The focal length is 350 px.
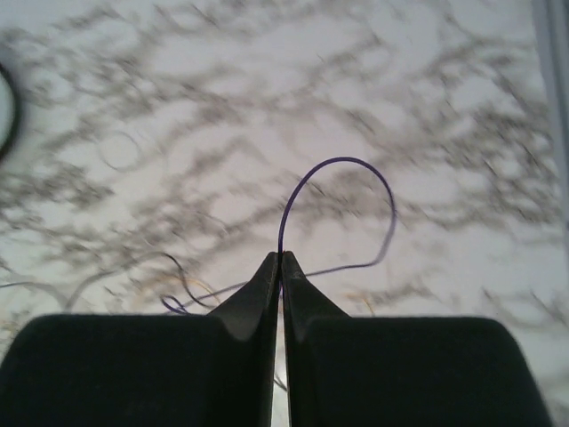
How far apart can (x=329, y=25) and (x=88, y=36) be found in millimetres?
341

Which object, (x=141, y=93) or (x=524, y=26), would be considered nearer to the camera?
(x=524, y=26)

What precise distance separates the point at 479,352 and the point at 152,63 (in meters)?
0.539

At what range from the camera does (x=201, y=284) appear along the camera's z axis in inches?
18.39

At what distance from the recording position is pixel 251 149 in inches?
18.03

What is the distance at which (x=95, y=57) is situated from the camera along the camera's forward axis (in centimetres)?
49.1

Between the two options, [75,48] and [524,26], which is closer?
[524,26]

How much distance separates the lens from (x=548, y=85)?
0.408 meters

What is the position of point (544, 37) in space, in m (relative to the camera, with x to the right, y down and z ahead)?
(0.306, -0.211, 0.410)

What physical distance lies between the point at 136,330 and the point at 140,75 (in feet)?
1.731

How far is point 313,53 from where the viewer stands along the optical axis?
44.7 cm

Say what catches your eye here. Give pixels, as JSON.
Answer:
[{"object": "thin purple-looking strand", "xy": [342, 160]}]

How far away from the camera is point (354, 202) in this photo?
43.8cm

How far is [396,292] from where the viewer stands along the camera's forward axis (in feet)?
1.412

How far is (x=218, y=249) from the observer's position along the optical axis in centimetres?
46.4

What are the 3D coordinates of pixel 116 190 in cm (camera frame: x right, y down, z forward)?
(-23.8, -3.4, 48.6)

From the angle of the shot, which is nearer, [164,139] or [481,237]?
[481,237]

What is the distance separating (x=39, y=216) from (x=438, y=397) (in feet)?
1.979
